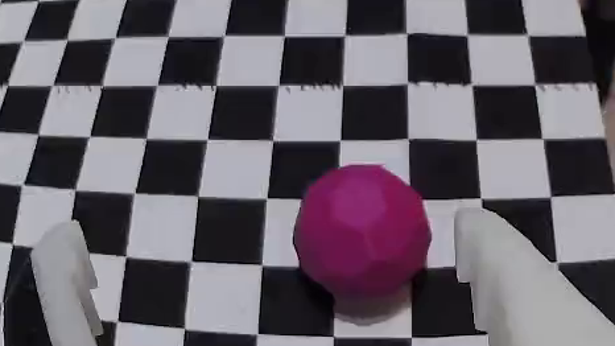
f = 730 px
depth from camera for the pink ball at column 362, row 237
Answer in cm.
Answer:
16 cm
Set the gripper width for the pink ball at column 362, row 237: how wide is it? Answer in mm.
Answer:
32 mm
